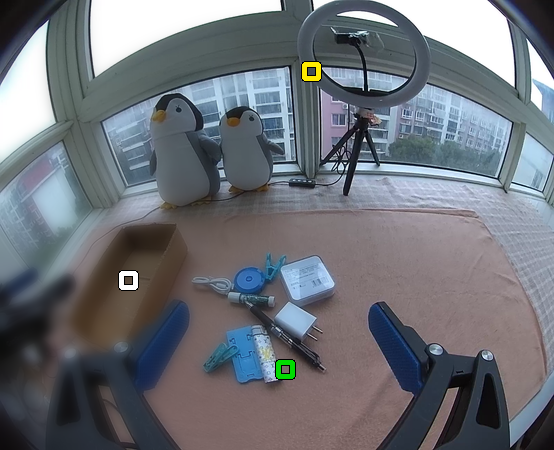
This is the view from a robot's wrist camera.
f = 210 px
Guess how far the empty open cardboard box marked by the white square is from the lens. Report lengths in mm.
Approximately 352 mm.
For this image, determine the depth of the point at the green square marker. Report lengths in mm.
Approximately 236 mm.
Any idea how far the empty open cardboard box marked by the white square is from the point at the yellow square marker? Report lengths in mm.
Approximately 561 mm.
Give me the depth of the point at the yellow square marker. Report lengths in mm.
Approximately 327 mm.
